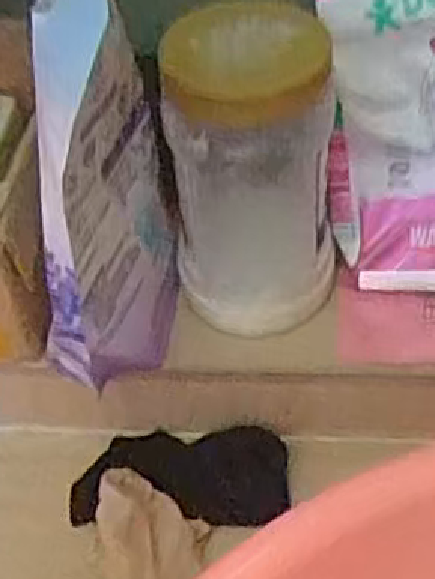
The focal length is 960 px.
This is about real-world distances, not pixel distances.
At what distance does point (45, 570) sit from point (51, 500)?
5.3 cm

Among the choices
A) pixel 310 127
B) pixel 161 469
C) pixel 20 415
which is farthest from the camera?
pixel 20 415

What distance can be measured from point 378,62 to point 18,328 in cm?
26.4

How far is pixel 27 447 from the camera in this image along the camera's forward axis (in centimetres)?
65.0

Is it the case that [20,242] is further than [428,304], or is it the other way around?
[428,304]

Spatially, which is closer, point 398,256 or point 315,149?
point 315,149

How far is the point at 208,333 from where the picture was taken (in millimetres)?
607

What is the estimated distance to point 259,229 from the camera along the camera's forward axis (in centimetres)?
57.5

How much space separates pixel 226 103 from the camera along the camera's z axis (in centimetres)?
50.9

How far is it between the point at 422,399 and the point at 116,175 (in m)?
0.232

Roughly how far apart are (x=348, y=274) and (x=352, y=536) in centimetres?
26.8

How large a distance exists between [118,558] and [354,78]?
0.312 m

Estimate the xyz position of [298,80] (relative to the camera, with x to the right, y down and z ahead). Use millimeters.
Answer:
(43, -109, 521)

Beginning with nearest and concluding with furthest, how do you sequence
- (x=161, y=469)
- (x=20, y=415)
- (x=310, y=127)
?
(x=310, y=127), (x=161, y=469), (x=20, y=415)

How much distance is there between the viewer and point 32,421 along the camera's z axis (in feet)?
2.154

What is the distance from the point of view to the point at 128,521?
53.9cm

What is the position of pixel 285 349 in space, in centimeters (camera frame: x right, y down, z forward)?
(4.2, 3.8, 60.0)

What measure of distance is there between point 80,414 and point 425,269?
24.7cm

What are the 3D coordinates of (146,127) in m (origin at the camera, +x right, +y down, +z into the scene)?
(-0.043, -0.098, 0.600)

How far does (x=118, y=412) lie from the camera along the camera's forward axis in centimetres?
64.3

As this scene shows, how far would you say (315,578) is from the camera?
14.71 inches

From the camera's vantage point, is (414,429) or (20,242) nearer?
(20,242)

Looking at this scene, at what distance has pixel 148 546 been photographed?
0.536 metres
